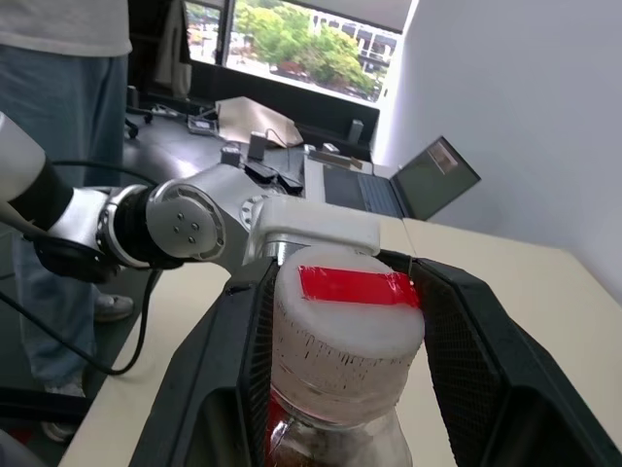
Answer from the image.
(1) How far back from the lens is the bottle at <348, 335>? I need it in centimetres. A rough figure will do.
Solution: 8 centimetres
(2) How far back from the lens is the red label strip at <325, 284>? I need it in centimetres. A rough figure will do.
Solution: 9 centimetres
